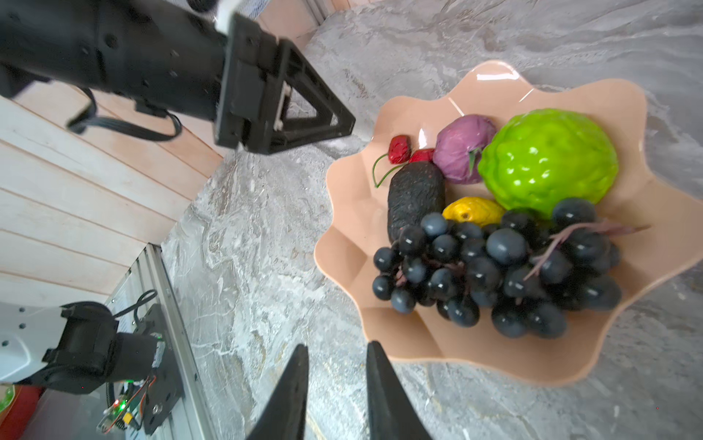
sideways move to the yellow fruit @ x=477, y=209: right: 11.0 cm
sideways move to the bumpy green fruit @ x=550, y=158: right: 13.2 cm
TCP to the bumpy green fruit @ x=550, y=158 along tool axis: 8.3 cm
tool tip to the yellow fruit @ x=477, y=209 along axis: 10.4 cm
